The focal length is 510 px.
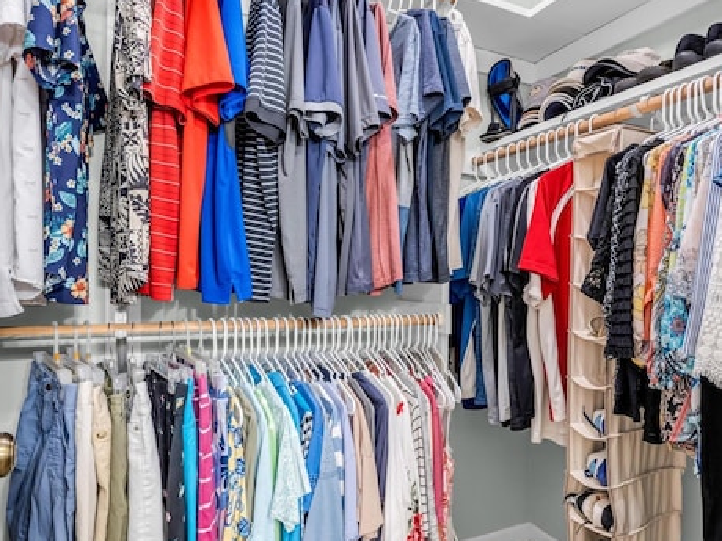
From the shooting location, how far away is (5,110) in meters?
1.17

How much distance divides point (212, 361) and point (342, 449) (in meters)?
0.43

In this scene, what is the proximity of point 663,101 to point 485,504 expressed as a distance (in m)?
1.80

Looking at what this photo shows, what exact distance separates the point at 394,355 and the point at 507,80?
1.32 m

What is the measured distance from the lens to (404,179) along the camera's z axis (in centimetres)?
151

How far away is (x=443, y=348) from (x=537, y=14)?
1.32 metres

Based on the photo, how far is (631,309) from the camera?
1.18 meters

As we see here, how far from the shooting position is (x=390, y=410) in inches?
56.1

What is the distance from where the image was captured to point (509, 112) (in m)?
2.21

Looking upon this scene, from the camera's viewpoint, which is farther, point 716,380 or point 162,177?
point 162,177

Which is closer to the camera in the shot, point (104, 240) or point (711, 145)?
point (711, 145)

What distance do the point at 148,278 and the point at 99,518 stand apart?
0.57m

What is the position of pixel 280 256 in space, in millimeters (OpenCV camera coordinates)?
(-208, -36, 1386)

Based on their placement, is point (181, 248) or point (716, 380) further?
point (181, 248)

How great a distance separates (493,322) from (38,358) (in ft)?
4.55

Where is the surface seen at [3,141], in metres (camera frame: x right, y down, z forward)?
(-0.74, -0.27, 1.16)

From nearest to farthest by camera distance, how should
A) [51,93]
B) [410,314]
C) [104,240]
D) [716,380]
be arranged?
[716,380], [51,93], [104,240], [410,314]

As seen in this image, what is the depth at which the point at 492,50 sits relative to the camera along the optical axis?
89.8 inches

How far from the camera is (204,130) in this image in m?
1.34

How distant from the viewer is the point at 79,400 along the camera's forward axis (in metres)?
1.23

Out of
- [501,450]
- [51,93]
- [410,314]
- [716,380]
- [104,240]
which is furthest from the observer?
[501,450]

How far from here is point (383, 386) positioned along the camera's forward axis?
148cm

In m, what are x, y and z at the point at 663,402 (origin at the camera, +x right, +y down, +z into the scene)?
(0.71, 0.31, 1.13)
